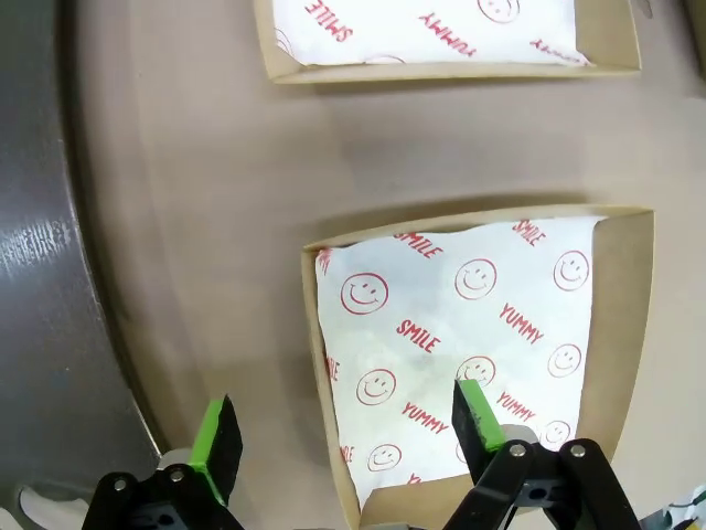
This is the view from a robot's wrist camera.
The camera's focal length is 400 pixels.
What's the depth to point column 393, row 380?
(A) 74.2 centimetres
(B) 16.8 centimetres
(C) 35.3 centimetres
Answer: B
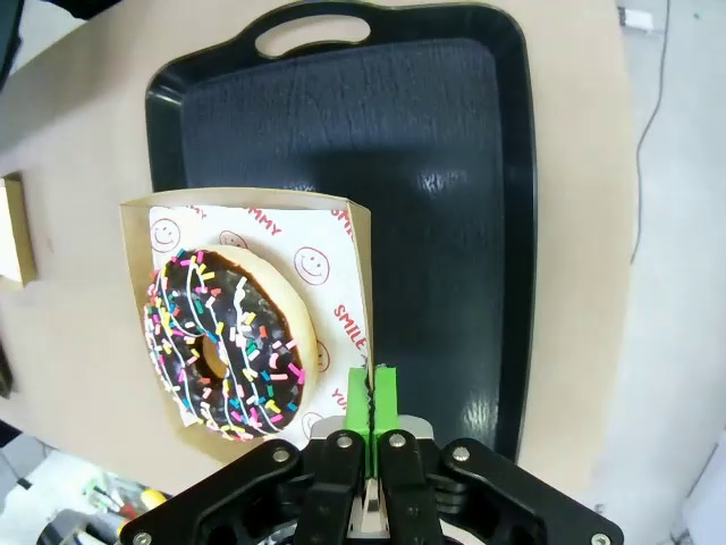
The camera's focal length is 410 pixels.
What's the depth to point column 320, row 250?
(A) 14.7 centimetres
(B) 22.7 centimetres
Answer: A
